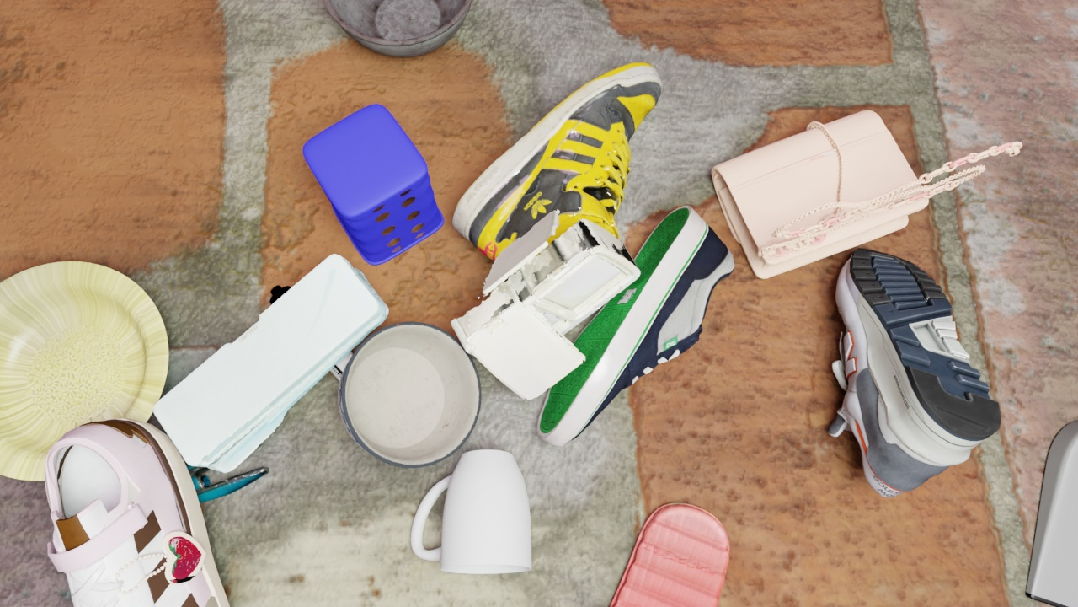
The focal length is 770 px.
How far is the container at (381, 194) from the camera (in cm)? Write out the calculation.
Edge pixels: (341, 119), (414, 245)
Real size parallel to the image plane ≈ 12.6 cm
Apparent size = √((414 − 341)² + (245 − 119)²) = 146 px
Depth = focal length × real size / apparent size = 770 × 12.6 / 146 = 66.5 cm
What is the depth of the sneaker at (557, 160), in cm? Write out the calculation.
Edge pixels: (474, 245), (659, 77)
Real size parallel to the image plane ≈ 22.4 cm
Apparent size = √((659 − 474)² + (245 − 77)²) = 250 px
Depth = focal length × real size / apparent size = 770 × 22.4 / 250 = 69.0 cm
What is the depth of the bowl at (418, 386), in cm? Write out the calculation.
Edge pixels: (409, 322), (409, 466)
Real size parallel to the image plane ≈ 11.9 cm
Apparent size = 466 − 322 = 144 px
Depth = focal length × real size / apparent size = 770 × 11.9 / 144 = 63.6 cm
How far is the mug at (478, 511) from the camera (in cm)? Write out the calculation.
Edge pixels: (470, 450), (470, 573)
Real size parallel to the image plane ≈ 10.0 cm
Apparent size = 573 − 450 = 123 px
Depth = focal length × real size / apparent size = 770 × 10.0 / 123 = 62.6 cm
